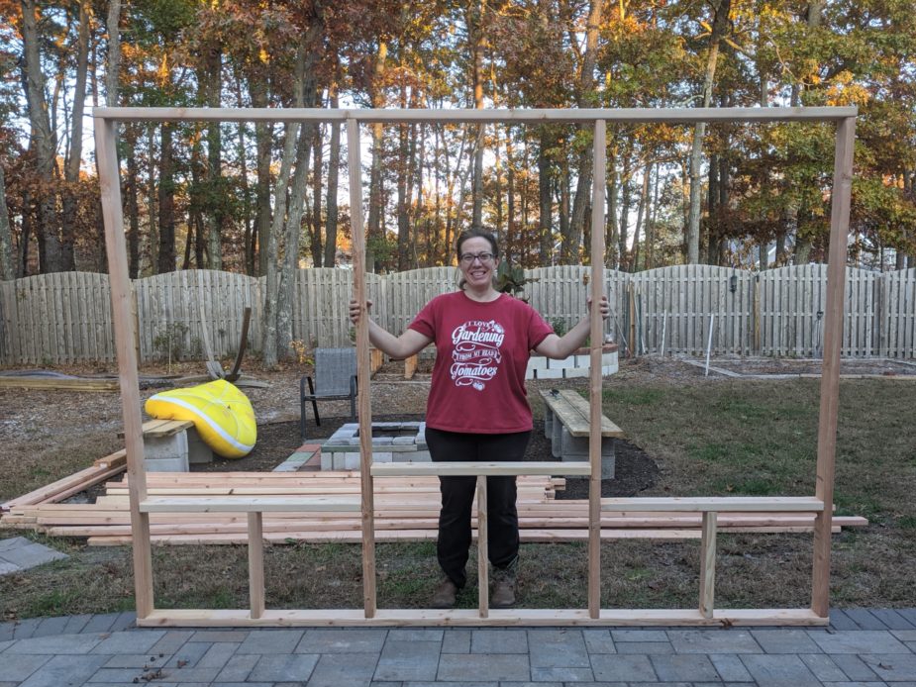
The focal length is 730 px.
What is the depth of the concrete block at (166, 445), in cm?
607.4
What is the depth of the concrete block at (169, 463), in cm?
608.2
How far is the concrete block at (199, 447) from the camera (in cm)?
679.7
